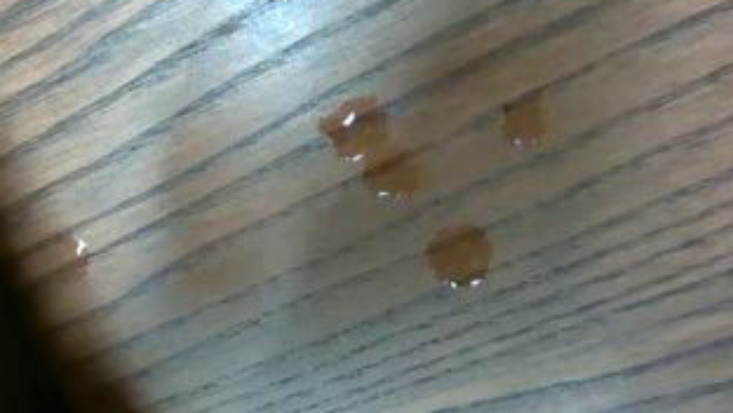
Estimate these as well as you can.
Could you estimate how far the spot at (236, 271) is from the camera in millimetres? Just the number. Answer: 167
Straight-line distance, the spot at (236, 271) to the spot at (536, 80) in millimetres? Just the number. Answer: 74
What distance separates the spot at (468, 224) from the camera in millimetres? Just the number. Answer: 164
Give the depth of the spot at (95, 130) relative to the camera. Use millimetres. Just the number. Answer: 160
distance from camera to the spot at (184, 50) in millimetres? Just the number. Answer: 156
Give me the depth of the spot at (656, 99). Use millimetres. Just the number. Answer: 157
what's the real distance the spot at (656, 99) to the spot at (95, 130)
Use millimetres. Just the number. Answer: 115
